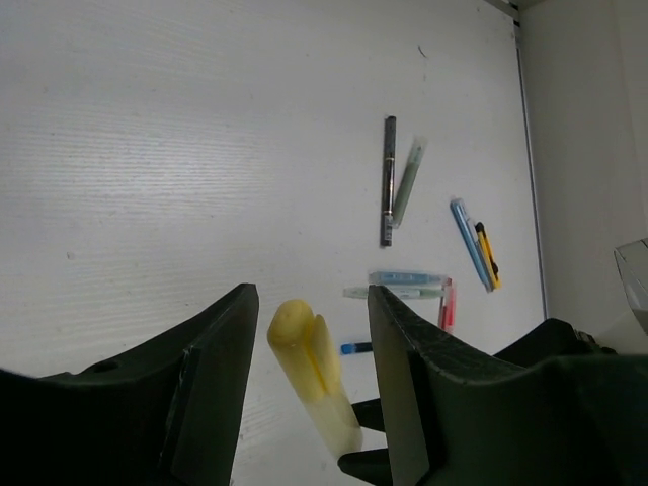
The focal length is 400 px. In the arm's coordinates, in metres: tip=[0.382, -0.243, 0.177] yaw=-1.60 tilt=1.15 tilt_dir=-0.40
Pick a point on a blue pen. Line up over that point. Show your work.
Blue pen: at (467, 228)
Going straight down, the gripper lands at: (172, 296)
Error right in the image ~ 0.361 m
Error up in the image ~ 0.087 m
Image right, in the arm's axes = (cos(yaw), sin(yaw)) = (cos(-1.60), sin(-1.60)) = (-0.029, -1.000)
Image up, in the arm's axes = (-sin(yaw), cos(yaw)) = (1.000, -0.029)
Move = error right * image right + error up * image up = 0.361 * (-0.029, -1.000) + 0.087 * (1.000, -0.029) = (0.077, -0.364) m
New position = tip + move = (0.382, -0.243) + (0.077, -0.364) = (0.459, -0.607) m
Distance to move = sqrt(0.077**2 + (-0.364)**2) = 0.372 m
Lined up already (within 0.02 m)? 0.372 >= 0.02, so no
